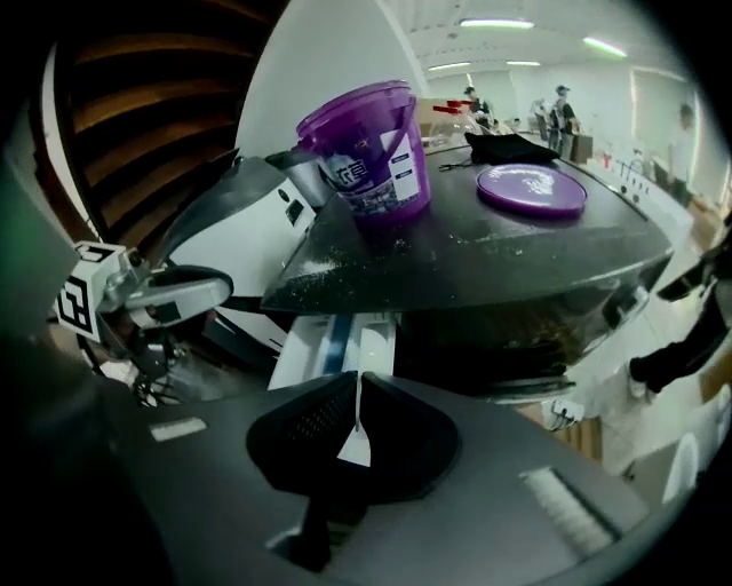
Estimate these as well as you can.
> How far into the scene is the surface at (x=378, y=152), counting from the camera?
6.4 in
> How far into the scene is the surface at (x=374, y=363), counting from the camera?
4.7 in
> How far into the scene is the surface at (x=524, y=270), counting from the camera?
4.4 in
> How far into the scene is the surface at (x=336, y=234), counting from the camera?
11.0 in
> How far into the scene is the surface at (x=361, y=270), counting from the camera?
7.5 in
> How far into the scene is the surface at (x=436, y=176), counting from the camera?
11.6 in
